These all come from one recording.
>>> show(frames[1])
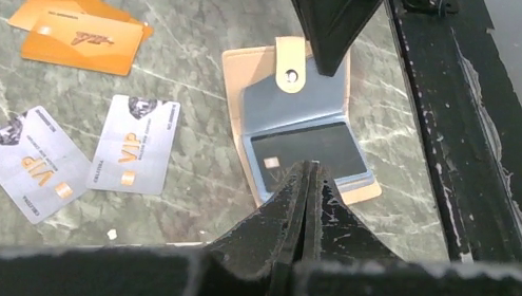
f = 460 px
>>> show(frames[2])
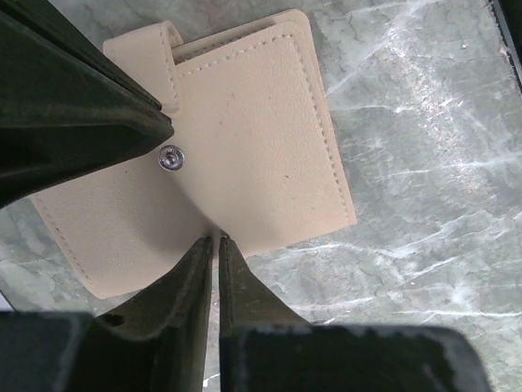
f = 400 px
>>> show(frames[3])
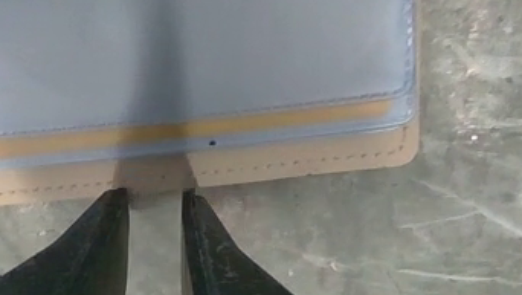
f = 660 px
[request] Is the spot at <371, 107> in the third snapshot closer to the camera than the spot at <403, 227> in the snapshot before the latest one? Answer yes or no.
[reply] Yes.
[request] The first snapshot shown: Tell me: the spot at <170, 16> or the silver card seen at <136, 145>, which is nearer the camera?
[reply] silver card seen at <136, 145>
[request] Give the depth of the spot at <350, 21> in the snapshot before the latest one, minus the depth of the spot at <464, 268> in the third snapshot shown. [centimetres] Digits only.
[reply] -3.0
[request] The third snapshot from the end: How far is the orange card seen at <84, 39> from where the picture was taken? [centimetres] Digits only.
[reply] 42.1
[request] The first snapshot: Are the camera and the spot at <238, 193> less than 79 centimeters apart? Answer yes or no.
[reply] Yes.
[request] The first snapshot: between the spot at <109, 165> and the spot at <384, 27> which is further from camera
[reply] spot at <384, 27>
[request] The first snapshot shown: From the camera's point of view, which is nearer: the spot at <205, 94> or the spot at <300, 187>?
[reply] spot at <300, 187>
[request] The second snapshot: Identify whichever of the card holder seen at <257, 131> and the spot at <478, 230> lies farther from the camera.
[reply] spot at <478, 230>
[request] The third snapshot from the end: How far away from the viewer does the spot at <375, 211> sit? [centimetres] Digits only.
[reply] 37.0
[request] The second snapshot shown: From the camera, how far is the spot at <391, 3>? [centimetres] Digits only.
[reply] 13.7
